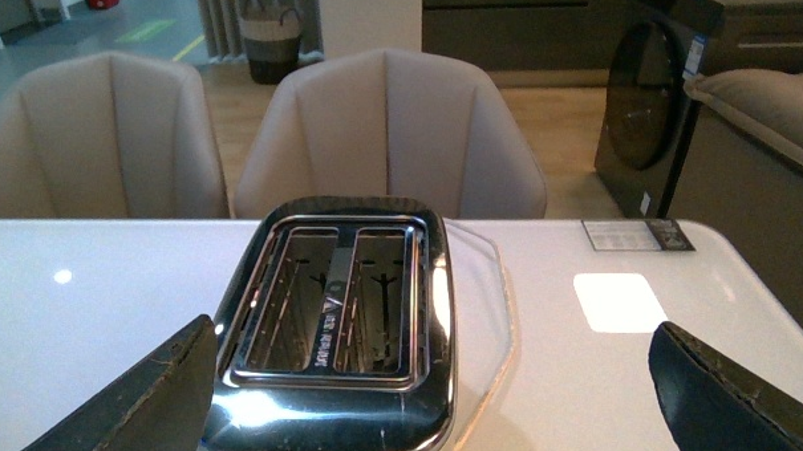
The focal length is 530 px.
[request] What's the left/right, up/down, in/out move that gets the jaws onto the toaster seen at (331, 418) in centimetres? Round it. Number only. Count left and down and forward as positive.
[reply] (4, 15, 11)
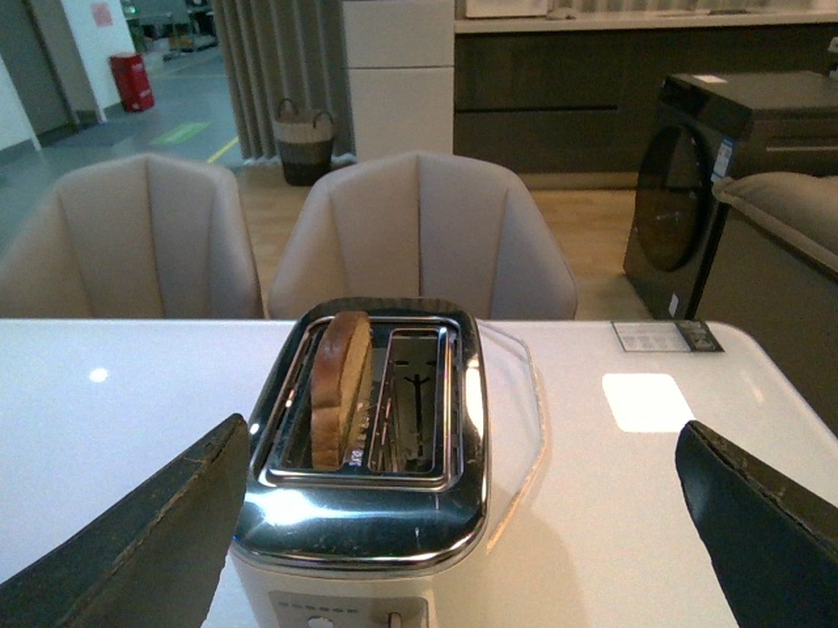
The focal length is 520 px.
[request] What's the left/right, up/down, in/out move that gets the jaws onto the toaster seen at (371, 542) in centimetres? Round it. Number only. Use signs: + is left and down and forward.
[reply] (3, 15, 9)
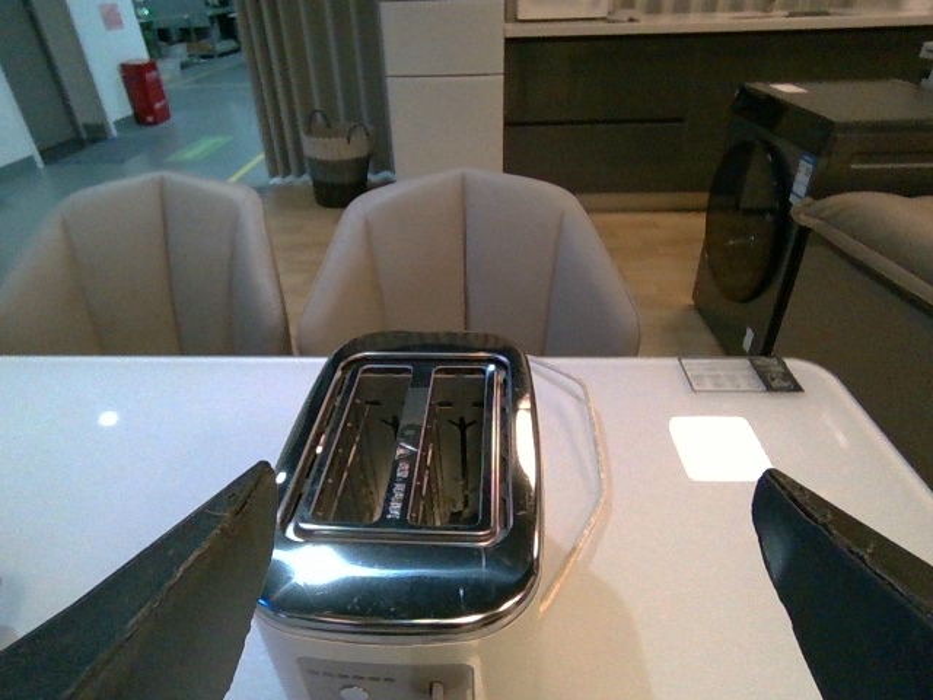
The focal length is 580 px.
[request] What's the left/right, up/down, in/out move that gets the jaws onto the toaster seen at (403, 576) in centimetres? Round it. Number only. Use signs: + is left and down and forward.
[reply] (4, 15, 11)
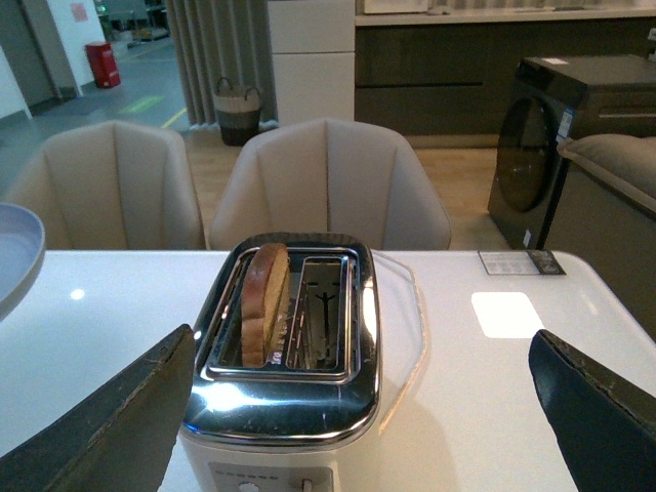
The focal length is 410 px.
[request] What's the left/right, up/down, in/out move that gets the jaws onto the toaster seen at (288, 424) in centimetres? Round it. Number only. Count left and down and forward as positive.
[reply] (3, 15, 9)
